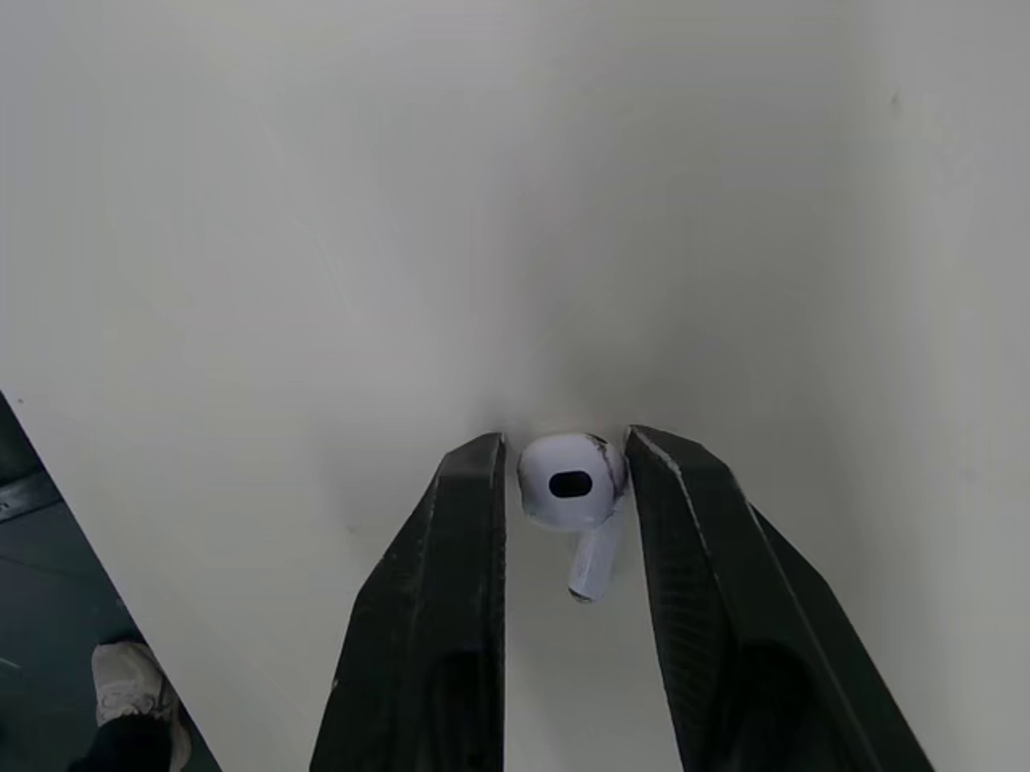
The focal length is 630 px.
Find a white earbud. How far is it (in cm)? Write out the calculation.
Location: (570, 473)
Edge pixels: (531, 517), (620, 517)
Span in pixels = 620 - 531 = 89 px
Actual span ≈ 1.4 cm
Depth = focal length * actual span / span in pixels = 630 * 1.4 / 89 = 9.9 cm
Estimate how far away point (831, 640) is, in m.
0.060
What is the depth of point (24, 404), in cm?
10.6
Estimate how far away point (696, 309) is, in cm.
9.4
